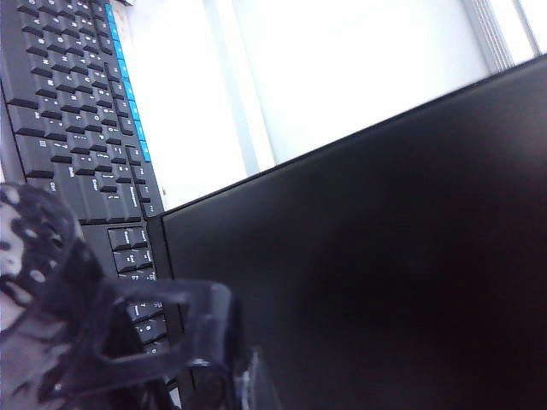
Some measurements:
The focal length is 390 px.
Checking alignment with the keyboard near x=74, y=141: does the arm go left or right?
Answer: left
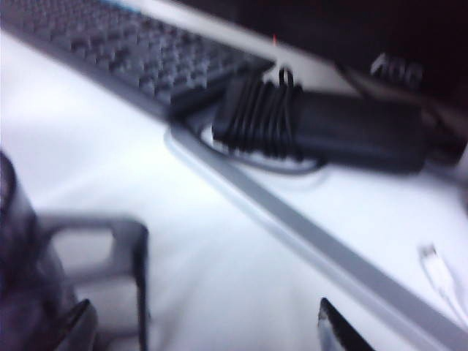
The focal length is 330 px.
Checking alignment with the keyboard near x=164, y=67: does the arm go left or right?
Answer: left
